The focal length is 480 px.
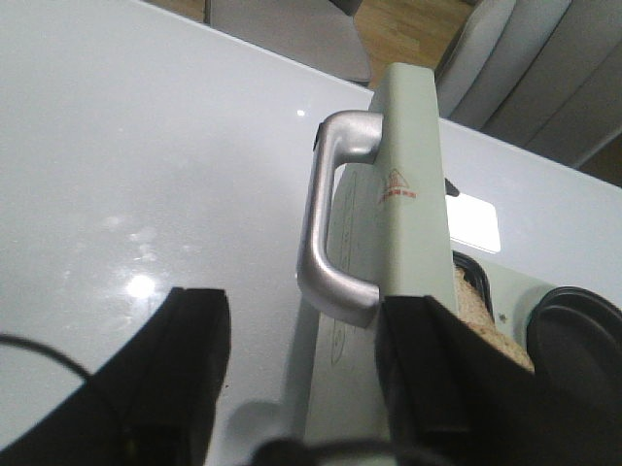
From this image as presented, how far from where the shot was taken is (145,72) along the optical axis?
57.2 cm

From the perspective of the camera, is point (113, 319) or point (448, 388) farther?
point (113, 319)

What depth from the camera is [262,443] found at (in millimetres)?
383

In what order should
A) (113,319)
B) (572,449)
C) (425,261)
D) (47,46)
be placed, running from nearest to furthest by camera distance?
(572,449) → (425,261) → (113,319) → (47,46)

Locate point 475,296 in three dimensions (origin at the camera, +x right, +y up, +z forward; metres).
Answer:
(0.157, -0.082, 0.460)

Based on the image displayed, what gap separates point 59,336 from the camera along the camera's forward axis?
0.371 m

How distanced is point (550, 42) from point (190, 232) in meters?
1.041

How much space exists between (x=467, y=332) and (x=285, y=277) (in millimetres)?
393

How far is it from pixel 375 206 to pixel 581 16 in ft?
3.616

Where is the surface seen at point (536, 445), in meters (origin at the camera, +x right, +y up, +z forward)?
(0.030, -0.031, 0.063)

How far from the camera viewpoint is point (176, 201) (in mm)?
483

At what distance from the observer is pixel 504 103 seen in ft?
4.081

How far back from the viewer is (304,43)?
4.313 feet

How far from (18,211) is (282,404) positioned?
0.923 ft

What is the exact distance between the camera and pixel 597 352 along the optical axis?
50.0cm

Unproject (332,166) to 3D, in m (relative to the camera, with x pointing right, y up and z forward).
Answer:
(0.012, 0.026, 0.272)

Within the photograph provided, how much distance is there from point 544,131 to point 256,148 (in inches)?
36.90

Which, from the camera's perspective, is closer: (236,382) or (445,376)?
(445,376)

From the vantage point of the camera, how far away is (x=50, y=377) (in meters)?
0.352

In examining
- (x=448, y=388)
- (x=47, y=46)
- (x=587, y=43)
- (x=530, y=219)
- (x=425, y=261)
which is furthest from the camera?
(x=587, y=43)

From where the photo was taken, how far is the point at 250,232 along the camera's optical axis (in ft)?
1.622

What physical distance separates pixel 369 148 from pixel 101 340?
262 millimetres

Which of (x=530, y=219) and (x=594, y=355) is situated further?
(x=530, y=219)
